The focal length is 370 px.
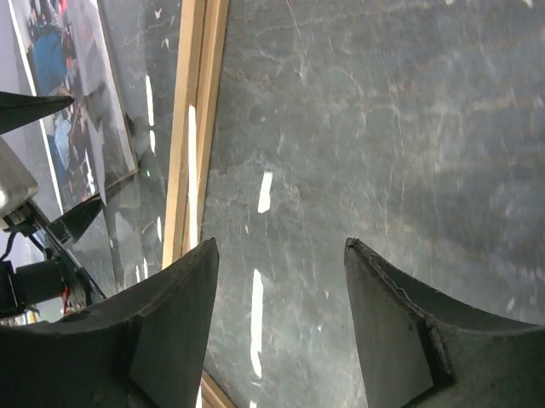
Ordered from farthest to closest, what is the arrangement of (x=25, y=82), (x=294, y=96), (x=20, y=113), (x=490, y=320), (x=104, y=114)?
1. (x=25, y=82)
2. (x=104, y=114)
3. (x=20, y=113)
4. (x=294, y=96)
5. (x=490, y=320)

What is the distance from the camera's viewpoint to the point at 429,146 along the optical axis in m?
0.152

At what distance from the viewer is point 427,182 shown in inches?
6.09

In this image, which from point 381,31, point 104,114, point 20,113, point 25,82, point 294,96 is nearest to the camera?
point 381,31

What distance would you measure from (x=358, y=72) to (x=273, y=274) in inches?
5.24

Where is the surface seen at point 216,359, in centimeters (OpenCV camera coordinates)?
(-4.6, 13.1, 31.0)

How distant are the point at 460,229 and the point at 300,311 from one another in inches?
4.43

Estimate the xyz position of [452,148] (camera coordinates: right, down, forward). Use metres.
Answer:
(0.073, -0.022, 0.145)

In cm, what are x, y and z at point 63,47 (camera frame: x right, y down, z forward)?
(-24.7, -18.6, 44.1)

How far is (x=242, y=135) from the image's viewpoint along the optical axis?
0.238 m

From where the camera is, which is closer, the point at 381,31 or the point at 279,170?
the point at 381,31

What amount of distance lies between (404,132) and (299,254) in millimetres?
95

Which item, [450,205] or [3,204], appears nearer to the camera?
[450,205]

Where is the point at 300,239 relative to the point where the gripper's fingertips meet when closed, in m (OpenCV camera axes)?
(0.013, 0.003, 0.066)

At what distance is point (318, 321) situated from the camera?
215mm

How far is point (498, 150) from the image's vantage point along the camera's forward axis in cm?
13.3

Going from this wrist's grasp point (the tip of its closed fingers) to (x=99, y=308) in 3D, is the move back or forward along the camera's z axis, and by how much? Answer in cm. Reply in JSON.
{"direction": "back", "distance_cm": 6.8}

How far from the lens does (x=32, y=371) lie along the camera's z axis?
0.046 meters

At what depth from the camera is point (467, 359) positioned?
5.0cm

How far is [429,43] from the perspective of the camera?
0.145 meters

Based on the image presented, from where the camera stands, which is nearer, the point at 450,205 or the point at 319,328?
the point at 450,205

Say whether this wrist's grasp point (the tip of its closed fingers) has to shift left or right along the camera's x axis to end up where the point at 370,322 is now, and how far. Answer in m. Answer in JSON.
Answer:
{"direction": "right", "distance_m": 0.025}

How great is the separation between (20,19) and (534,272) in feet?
2.295

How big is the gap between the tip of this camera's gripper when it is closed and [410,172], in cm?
6.6

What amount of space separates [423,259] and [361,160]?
0.178ft

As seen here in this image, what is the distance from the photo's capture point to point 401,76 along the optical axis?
0.510 ft
